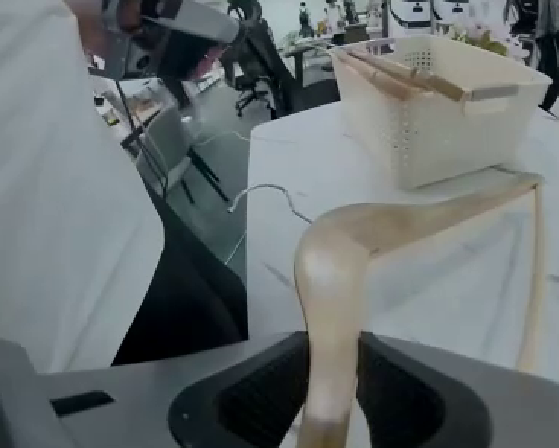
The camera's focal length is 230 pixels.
Q: Which is the more faraway one, the spot at column 317, row 189 or the spot at column 204, row 233? Use a full sentence.
A: Comparing the spot at column 204, row 233 and the spot at column 317, row 189, the more distant object is the spot at column 204, row 233.
Q: Assess if the spot at column 515, row 337 is at a larger distance from the camera than the spot at column 308, row 40. Reply YES or NO.
A: NO.
Q: What's the distance from my viewpoint to the spot at column 299, row 191? No need to be exact. Use a full sentence.
A: The spot at column 299, row 191 appears at a camera distance of 372 mm.
Q: Checking: how far is the spot at column 204, row 233 from the spot at column 515, row 337? No need to be exact. Use a full sentence.
A: In the real scene, the spot at column 204, row 233 and the spot at column 515, row 337 are separated by 1642 mm, point to point.
Q: closest to cam between the spot at column 217, row 90 and the spot at column 401, row 156? Use a full sentence.
A: For the spot at column 217, row 90 versus the spot at column 401, row 156, closer to the camera is the spot at column 401, row 156.
Q: Any idea how far the spot at column 217, row 90 is from the spot at column 401, row 156? No need to be exact. Use a full sentence.
A: The Euclidean distance from the spot at column 217, row 90 to the spot at column 401, row 156 measures 5162 mm.
